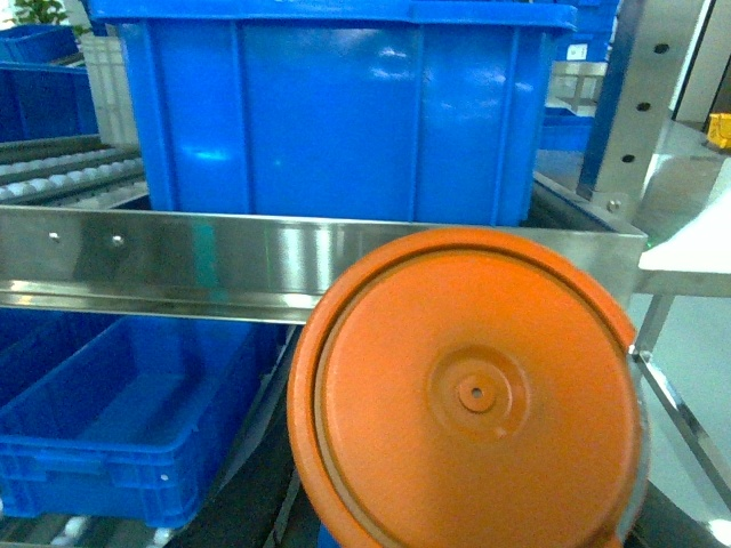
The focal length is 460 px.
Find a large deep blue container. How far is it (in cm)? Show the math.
Location: (331, 114)
Opposite edges: (134, 113), (543, 113)
Apparent size = 543 − 134 = 409 px
Physical size ≈ 31.8 cm
Distance from the camera = focal length × physical size ÷ apparent size = 460 × 31.8 ÷ 409 = 35.8 cm
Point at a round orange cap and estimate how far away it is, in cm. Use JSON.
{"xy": [468, 394], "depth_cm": 6.6}
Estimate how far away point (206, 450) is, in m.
0.778
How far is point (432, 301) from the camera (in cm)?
6.6
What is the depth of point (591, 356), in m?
0.066
